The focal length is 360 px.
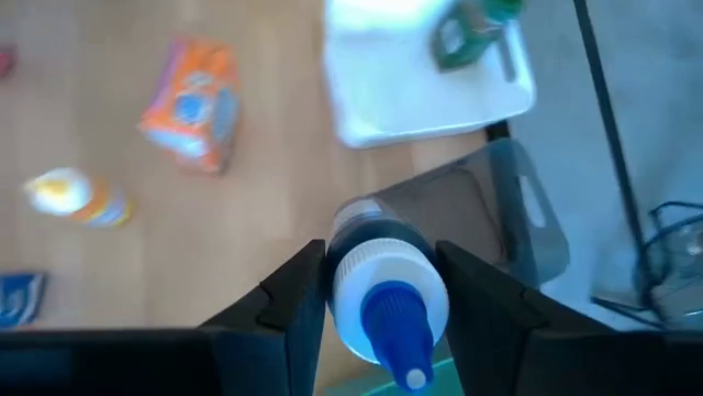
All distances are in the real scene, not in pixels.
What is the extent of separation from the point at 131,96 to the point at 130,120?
25 millimetres

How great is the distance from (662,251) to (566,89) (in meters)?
0.753

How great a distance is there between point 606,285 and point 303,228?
151.4 centimetres

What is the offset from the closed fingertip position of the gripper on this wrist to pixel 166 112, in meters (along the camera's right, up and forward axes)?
(-0.130, 0.072, 0.121)

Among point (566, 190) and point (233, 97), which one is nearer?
point (233, 97)

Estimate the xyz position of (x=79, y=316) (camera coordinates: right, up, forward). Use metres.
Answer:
(-0.235, -0.104, 0.306)

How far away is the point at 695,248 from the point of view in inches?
51.37

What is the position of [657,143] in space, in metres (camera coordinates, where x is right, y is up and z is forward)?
(1.368, 0.232, 1.571)

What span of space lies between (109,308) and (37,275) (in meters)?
0.060

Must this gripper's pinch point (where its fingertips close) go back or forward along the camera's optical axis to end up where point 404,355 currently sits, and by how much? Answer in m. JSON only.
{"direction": "back", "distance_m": 0.043}

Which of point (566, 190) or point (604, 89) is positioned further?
point (604, 89)

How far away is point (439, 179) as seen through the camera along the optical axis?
15.94 inches

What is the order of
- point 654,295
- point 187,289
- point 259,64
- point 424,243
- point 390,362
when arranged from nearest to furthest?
point 390,362 → point 424,243 → point 187,289 → point 259,64 → point 654,295

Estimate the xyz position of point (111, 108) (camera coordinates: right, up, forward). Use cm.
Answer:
(-22.8, 8.4, 33.8)

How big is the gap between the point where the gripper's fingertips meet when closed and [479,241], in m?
0.327

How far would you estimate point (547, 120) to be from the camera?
145.0 centimetres

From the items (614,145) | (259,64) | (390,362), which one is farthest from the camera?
(614,145)

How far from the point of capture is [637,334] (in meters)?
0.040

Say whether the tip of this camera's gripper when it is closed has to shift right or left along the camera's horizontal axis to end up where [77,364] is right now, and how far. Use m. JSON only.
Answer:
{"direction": "left", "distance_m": 0.037}

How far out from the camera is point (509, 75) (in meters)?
0.381

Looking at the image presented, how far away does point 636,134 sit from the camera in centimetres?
155.2

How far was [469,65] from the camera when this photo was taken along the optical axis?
41.0cm

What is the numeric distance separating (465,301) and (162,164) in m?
0.336

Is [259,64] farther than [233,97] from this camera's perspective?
Yes

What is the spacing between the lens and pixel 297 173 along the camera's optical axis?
370 mm

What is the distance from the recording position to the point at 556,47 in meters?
1.521

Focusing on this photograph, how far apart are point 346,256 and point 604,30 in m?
2.054
